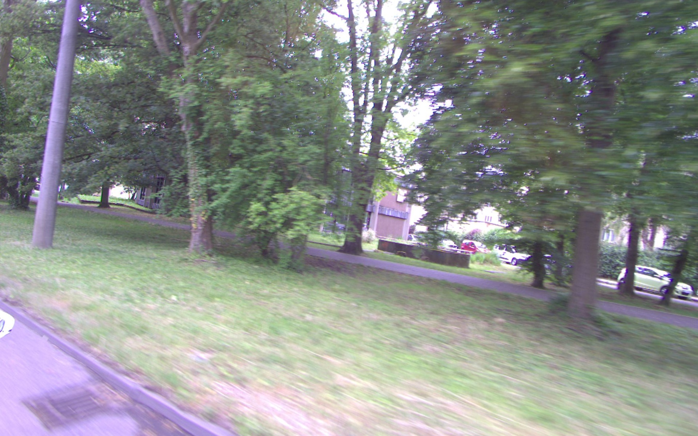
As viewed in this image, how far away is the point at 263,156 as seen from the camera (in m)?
8.65

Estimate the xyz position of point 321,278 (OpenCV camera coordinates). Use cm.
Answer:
(-79, 131, 972)

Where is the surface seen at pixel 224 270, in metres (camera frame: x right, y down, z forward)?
(-2.98, 0.97, 8.45)

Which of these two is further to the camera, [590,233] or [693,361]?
[590,233]

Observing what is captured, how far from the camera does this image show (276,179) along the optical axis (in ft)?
29.6

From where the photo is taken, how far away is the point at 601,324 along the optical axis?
22.3 feet

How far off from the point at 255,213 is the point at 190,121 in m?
3.23

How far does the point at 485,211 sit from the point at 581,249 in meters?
2.84

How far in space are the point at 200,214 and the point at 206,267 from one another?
63.1 inches

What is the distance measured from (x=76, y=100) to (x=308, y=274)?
7529 mm

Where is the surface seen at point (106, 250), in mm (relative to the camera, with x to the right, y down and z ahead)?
(-6276, 556, 9236)

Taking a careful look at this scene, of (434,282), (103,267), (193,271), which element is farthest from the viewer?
(434,282)

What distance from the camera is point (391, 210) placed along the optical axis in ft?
121

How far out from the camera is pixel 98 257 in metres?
7.76

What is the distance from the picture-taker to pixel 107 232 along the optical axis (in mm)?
13646

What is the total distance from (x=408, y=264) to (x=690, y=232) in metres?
11.9

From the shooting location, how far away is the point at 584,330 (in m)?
6.67

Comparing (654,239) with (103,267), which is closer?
(103,267)

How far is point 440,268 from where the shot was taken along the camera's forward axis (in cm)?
1632

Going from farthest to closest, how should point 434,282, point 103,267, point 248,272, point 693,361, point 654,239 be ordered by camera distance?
point 654,239
point 434,282
point 248,272
point 103,267
point 693,361

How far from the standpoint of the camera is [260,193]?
9.09 meters

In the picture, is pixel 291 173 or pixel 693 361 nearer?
pixel 693 361

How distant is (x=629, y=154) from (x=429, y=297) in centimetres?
522
